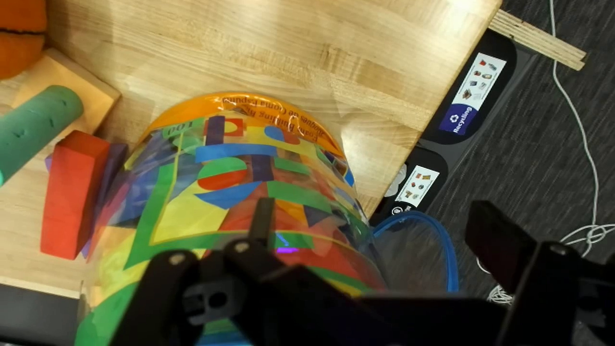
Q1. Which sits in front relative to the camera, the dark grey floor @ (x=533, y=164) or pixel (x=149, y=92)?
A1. pixel (x=149, y=92)

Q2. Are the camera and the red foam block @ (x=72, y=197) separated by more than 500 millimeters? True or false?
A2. false

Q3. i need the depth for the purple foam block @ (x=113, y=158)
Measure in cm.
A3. 38.4

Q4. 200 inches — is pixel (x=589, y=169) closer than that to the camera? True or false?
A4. true

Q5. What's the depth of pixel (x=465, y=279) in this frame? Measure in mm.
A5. 2014

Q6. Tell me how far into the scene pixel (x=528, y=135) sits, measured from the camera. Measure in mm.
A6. 1583

